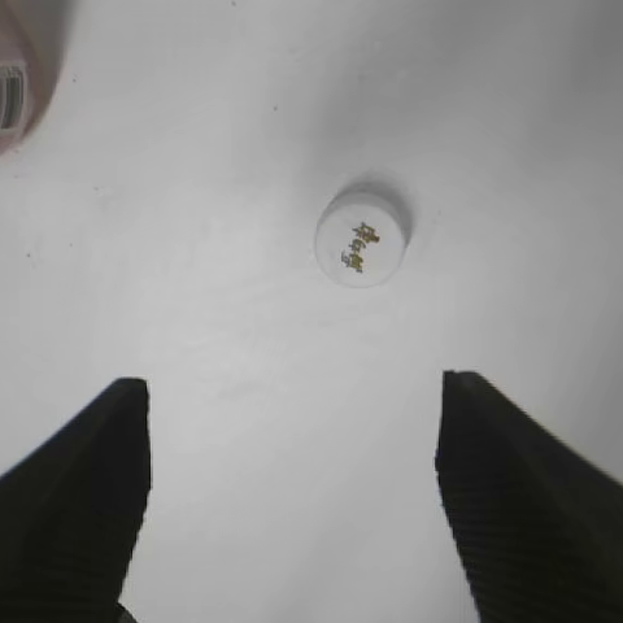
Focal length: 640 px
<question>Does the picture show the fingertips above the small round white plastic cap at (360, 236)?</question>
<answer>No.</answer>
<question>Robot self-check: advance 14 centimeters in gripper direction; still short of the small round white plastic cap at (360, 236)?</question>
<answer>no</answer>
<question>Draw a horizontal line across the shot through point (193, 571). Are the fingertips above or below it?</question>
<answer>In the shot, the fingertips are above point (193, 571).</answer>
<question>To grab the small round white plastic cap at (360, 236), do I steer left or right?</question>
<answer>My answer: right.</answer>
